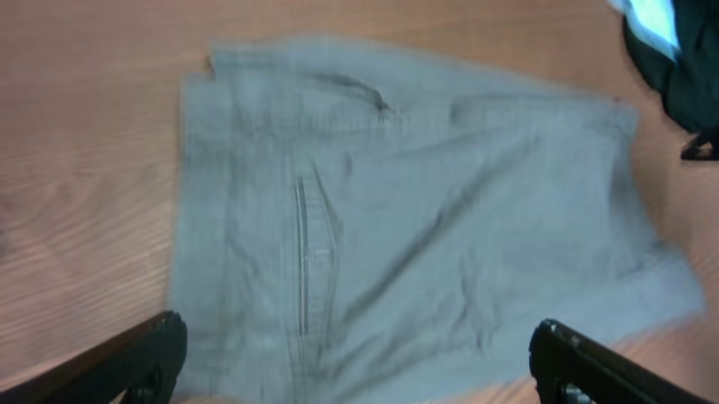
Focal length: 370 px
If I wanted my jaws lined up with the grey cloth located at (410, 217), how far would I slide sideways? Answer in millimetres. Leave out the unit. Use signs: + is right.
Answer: 48
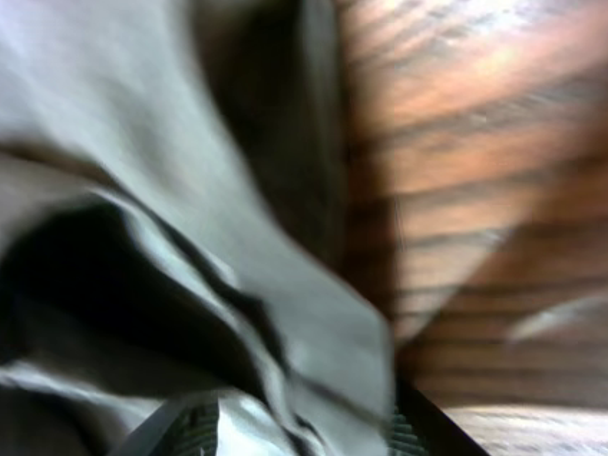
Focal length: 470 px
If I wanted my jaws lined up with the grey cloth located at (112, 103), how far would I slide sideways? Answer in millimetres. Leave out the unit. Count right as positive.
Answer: -30
